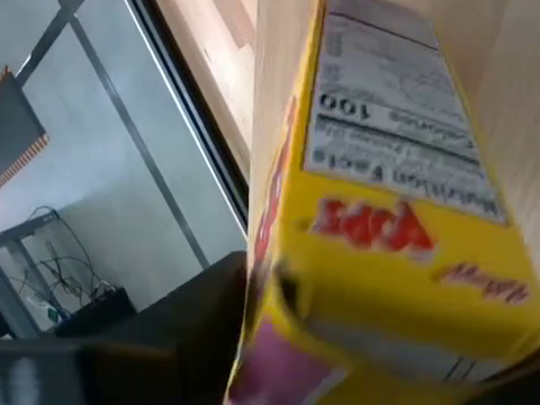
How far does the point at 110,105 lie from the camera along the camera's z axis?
1.934m

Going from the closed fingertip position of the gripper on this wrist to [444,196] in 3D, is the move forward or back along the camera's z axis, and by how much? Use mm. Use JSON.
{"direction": "back", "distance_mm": 46}

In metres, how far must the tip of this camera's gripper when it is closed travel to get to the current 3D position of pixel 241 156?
0.319

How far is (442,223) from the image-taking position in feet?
0.188

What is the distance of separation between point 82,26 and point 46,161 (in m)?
1.099

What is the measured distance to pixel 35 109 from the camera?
7.788ft

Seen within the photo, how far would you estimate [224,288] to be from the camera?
0.079 meters

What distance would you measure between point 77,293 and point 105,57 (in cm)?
201.2

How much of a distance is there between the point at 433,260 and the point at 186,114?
15.38 inches

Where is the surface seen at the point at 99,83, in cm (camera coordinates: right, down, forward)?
(-87.1, -60.9, 192.3)

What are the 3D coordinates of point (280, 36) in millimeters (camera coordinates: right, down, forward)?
(5, -81, 178)

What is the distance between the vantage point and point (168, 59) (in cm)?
39.8

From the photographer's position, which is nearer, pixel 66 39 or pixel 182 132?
pixel 182 132

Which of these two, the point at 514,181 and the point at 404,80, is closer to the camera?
the point at 404,80

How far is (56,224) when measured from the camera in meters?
2.831

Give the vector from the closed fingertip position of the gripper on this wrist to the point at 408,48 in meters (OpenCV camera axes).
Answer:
(0.026, -0.067, 0.001)

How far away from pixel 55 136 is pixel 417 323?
8.918 feet

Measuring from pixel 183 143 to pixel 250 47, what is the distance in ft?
4.730

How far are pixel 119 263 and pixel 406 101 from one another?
2.692 metres

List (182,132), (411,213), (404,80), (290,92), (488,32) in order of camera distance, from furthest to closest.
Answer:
(182,132), (290,92), (488,32), (404,80), (411,213)

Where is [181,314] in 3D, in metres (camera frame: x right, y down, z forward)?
(-0.016, 0.020, 0.067)

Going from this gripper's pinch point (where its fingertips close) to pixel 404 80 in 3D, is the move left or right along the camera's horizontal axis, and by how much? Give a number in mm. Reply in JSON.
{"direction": "right", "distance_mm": 18}

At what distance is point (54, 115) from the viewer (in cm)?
227.8

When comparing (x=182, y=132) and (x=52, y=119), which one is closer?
(x=182, y=132)

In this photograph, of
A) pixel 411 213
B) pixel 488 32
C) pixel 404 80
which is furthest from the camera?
pixel 488 32

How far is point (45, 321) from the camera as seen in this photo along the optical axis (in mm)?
2909

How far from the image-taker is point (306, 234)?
0.051m
